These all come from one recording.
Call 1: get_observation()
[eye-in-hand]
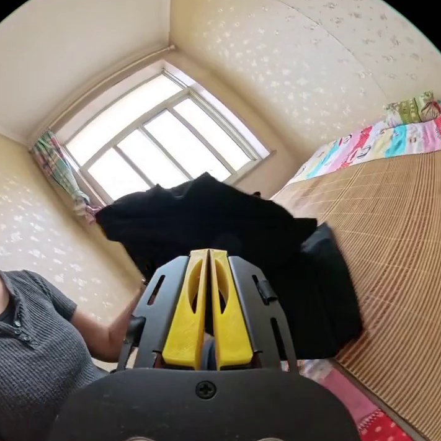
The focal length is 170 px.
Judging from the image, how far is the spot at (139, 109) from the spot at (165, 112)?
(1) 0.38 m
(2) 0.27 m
1
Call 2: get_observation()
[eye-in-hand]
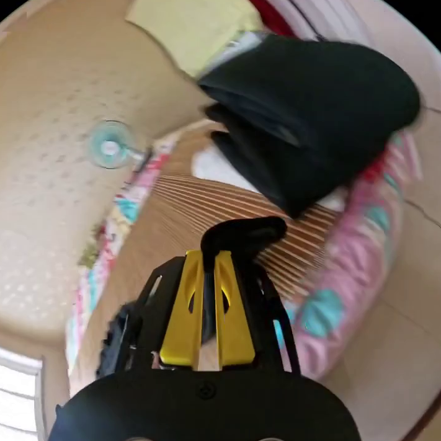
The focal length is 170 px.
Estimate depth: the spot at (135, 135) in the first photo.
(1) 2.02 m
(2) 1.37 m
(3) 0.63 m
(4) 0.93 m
1
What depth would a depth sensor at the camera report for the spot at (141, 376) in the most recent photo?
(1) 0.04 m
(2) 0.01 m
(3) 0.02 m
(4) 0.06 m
1
